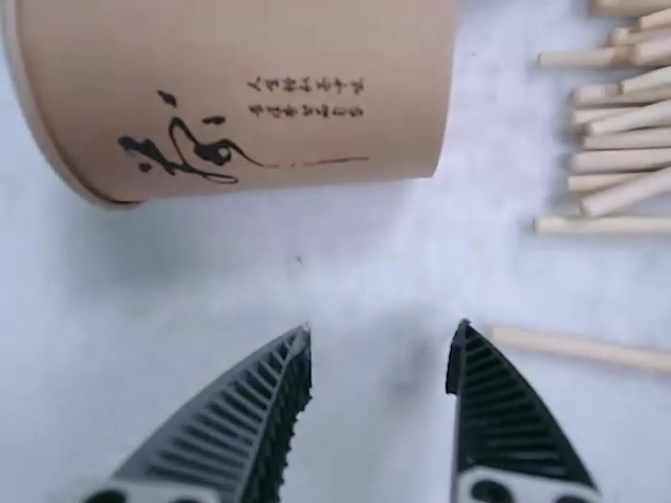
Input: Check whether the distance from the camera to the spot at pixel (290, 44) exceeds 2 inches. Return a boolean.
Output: True
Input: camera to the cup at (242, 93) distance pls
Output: Around 3.5 inches.
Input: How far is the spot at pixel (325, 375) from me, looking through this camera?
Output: Around 6.0 inches.
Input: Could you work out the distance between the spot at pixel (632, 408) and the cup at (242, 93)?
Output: Around 4.9 inches.
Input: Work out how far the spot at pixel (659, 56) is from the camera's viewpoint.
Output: Around 5.2 inches.
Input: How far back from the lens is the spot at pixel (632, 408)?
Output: Around 5.0 inches.
